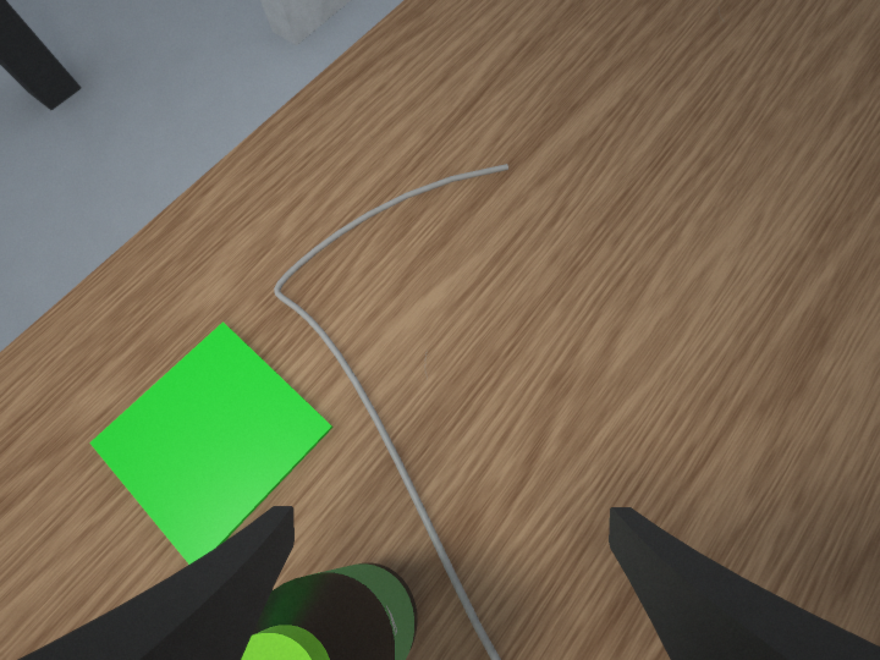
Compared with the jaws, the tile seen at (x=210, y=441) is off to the left.
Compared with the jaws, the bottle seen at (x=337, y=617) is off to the left.
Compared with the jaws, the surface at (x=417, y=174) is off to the left.
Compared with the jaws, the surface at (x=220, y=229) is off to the left.
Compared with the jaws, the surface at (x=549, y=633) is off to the right.
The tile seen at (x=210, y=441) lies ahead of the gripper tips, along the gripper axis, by 0.17 m.
